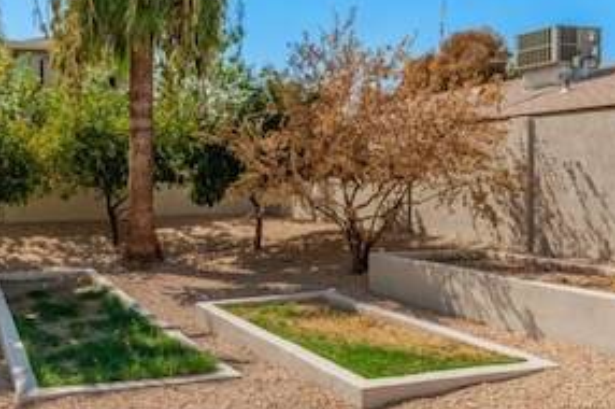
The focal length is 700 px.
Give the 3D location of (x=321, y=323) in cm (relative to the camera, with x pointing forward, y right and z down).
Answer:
(862, 12, 141)

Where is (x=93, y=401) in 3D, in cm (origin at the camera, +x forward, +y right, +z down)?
(568, -177, 161)

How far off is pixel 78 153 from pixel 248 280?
15.5ft

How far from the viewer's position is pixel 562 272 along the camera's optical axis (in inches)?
398

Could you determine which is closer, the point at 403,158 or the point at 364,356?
the point at 364,356

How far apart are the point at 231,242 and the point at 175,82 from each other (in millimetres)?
4823

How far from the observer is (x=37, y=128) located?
1541cm

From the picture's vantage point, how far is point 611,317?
7635 mm

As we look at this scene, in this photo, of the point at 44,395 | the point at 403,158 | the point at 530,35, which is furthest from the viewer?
the point at 530,35

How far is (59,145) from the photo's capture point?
13.6m

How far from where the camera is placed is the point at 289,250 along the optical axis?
591 inches

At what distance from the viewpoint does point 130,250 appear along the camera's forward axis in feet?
41.8

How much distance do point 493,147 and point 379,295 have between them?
14.0ft

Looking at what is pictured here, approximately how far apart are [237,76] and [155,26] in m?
5.93

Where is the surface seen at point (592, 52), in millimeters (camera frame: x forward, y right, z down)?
(16205, 6110, -3365)

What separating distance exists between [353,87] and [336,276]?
3275 millimetres

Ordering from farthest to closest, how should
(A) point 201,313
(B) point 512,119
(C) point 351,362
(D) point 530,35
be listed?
(D) point 530,35 → (B) point 512,119 → (A) point 201,313 → (C) point 351,362

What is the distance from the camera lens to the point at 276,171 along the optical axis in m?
11.7

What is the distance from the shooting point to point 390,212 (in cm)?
1240

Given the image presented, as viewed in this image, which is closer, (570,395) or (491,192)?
(570,395)

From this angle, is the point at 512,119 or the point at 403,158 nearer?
the point at 403,158

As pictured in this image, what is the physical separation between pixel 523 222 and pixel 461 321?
4801 millimetres

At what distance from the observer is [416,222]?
1623cm
